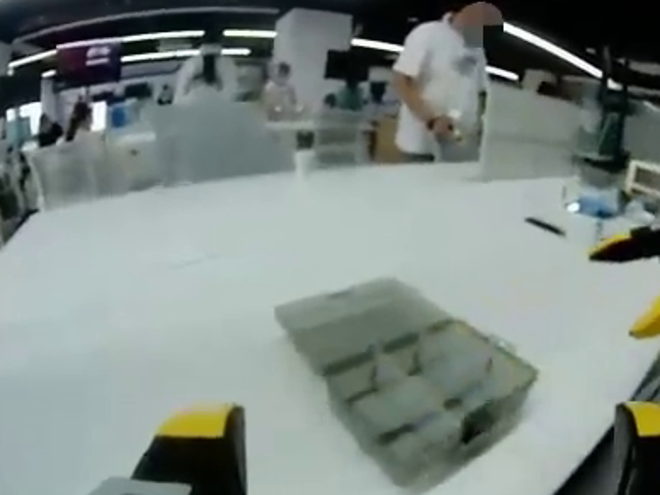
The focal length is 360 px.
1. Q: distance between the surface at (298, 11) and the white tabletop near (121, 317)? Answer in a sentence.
In the real scene, the surface at (298, 11) and the white tabletop near (121, 317) are separated by 5.12 metres, point to point.
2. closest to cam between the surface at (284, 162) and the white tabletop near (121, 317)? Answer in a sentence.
Depth-wise, of the surface at (284, 162) and the white tabletop near (121, 317), the nearer is the white tabletop near (121, 317).
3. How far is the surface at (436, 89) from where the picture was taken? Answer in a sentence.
The range from the camera to the surface at (436, 89) is 1.57 metres.
